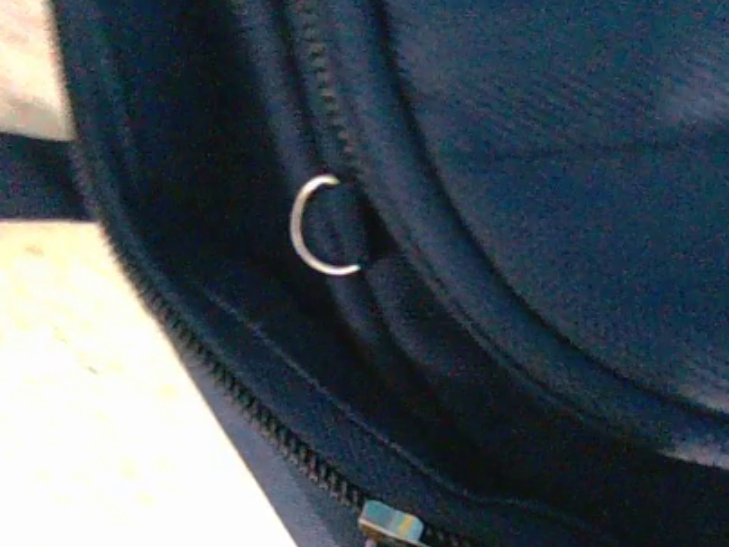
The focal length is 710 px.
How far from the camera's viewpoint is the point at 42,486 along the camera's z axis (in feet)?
0.619

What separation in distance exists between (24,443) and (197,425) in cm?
5.4

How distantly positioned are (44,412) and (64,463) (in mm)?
15

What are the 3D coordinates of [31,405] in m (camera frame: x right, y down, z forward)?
(-0.092, 0.036, 0.194)

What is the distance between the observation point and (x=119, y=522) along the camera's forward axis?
180 millimetres

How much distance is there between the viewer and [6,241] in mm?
205

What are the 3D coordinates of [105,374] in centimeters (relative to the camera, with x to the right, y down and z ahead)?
(-6.9, 2.7, 18.8)

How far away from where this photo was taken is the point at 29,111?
0.209m

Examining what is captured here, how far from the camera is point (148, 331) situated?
18.5cm

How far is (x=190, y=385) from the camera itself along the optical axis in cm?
17.9

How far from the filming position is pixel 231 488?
17.2 cm

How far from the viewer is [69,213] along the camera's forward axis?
0.199 meters

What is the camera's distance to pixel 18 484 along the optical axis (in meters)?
0.191

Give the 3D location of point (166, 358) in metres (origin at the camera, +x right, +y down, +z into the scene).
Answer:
(-0.051, 0.022, 0.182)
